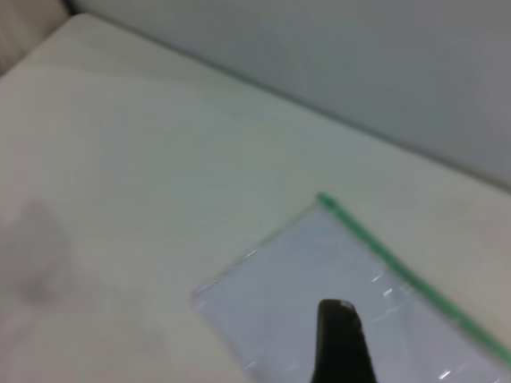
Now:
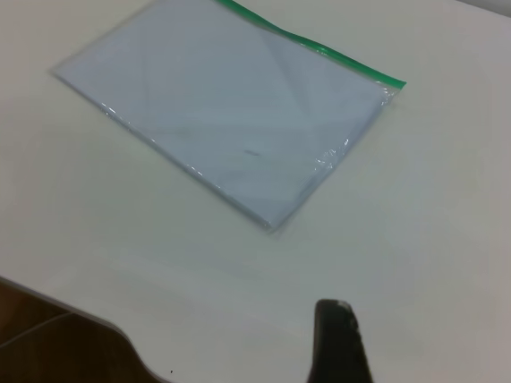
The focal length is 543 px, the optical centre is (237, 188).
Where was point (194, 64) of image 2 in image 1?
[311, 309]
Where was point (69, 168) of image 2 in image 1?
out of view
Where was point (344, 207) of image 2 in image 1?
out of view
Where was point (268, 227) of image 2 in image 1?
out of view
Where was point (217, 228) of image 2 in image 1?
out of view
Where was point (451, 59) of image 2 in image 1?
out of view
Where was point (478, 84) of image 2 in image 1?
out of view
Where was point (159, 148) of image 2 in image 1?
out of view
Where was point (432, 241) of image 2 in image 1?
out of view
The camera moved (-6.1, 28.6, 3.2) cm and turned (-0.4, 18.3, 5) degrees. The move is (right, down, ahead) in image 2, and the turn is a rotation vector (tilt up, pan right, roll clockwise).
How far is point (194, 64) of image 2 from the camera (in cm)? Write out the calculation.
In image 1: (311, 309)
Lens distortion: small
Without the rotation = (311, 309) rotated by (0.4, -18.3, -5) degrees = (146, 306)
Parallax in y = 306 - 64 = 242 px
Pixels from centre = 306 - 188 = 118 px
Depth = (focal length * move down - pixels from centre * move ahead) / parallax = (543 * 28.6 - 118 * 3.2) / 242 = (15529.8 - 377.6) / 242 = 15152.2 / 242 = 62.6 cm
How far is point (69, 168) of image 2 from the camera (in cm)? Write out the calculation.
In image 1: out of view, so can't triangulate
Depth by eye ≈ 54.9 cm
